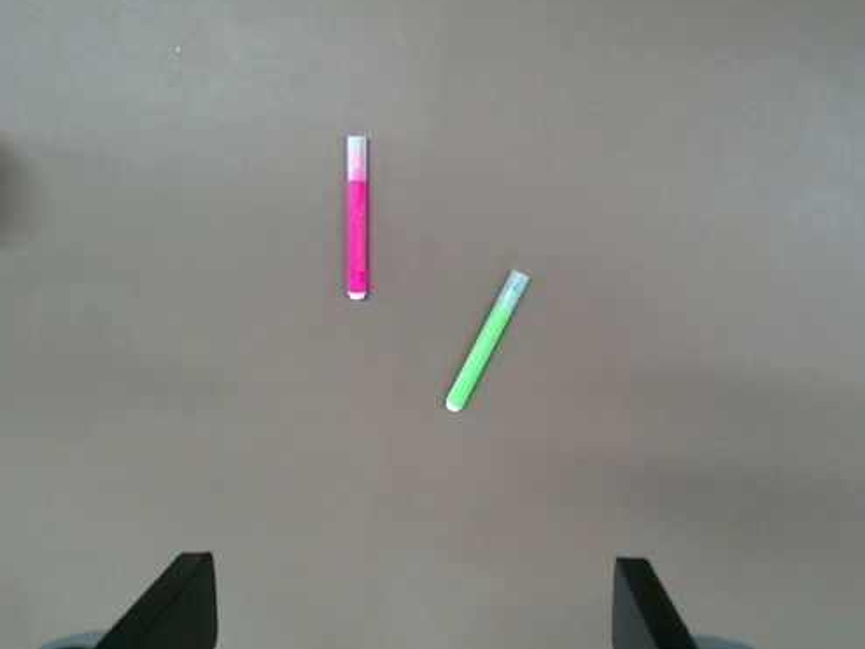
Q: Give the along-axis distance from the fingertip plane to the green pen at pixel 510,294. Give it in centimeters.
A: Looks like 40.5 centimeters.
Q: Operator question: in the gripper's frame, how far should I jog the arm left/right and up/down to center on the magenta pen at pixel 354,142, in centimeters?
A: You'd move 7.5 centimeters to the left and 16.3 centimeters up.
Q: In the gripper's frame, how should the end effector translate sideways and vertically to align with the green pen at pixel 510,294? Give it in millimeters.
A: To center the green pen at pixel 510,294 on the tool axis, the gripper moves 51 millimeters to the right and 41 millimeters up.
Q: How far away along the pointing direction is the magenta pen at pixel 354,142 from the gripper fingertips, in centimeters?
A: About 39.9 centimeters, forward only.
